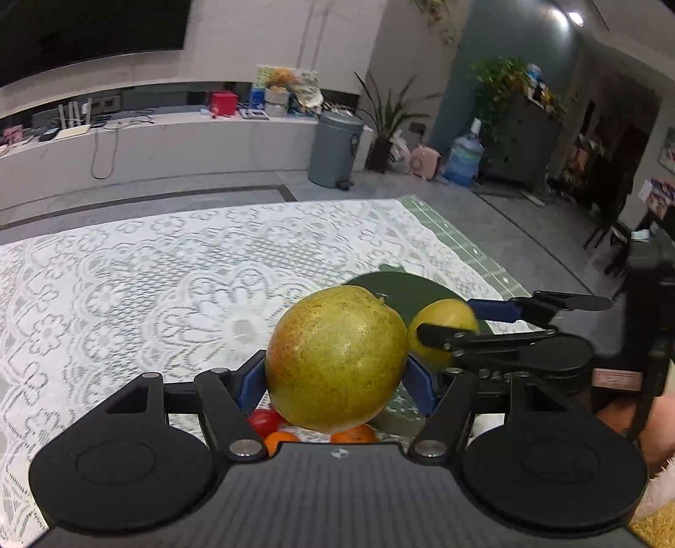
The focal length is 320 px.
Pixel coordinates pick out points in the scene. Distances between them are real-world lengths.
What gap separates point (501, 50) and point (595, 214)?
3164 mm

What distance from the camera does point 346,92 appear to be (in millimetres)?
1849

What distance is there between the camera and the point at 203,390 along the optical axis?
0.085 meters

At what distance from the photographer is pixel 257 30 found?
1.316m

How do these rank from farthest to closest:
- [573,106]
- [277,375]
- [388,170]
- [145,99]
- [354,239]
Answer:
[573,106] > [388,170] > [145,99] > [354,239] > [277,375]

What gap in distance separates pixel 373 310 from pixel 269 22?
1.940 m

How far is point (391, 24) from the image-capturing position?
1.579m

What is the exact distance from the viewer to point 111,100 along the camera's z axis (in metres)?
1.173

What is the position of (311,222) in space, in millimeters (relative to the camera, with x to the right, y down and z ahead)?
(-51, -108, 578)

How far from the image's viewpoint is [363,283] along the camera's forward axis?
0.353m

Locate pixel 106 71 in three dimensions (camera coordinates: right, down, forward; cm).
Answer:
(-124.5, -112.3, 104.5)

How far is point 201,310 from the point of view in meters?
0.364

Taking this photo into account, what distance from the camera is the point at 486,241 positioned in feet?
5.581

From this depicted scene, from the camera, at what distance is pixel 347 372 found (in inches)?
4.38

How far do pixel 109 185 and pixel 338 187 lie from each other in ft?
4.293

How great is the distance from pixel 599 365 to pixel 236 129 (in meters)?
1.741

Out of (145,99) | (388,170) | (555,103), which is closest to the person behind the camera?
(145,99)

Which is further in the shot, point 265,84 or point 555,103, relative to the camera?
point 555,103

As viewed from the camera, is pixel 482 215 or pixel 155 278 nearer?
pixel 155 278

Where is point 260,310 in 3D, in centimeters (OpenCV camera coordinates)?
(-9.8, 3.6, 38.8)

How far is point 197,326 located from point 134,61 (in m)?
1.716

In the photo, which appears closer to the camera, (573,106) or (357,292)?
(357,292)

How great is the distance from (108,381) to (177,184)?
4.768 ft
